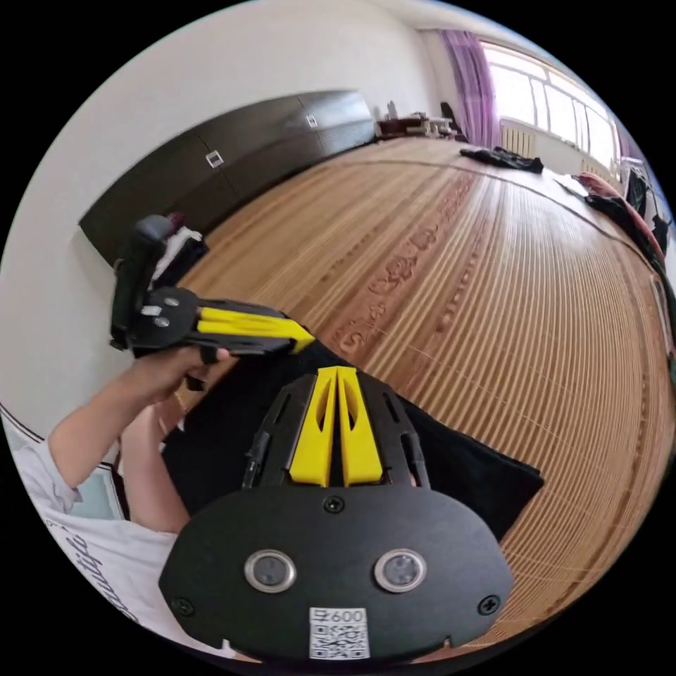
### From where this photo was taken, how far away is the spot at pixel (x=429, y=437)? A rough figure will do.
8 inches

### From where the camera stands, is the spot at pixel (x=390, y=276) or the spot at pixel (x=479, y=332) closer?
the spot at pixel (x=479, y=332)

### Say how far the spot at pixel (x=429, y=437) is from the spot at pixel (x=433, y=367). A rough figure will do.
4 inches

### How far is the spot at pixel (x=390, y=276) located from the spot at pixel (x=486, y=217)? A rough figure will do.
14 inches

### Check: the spot at pixel (x=486, y=217) nearer than 7 inches to camera?
no

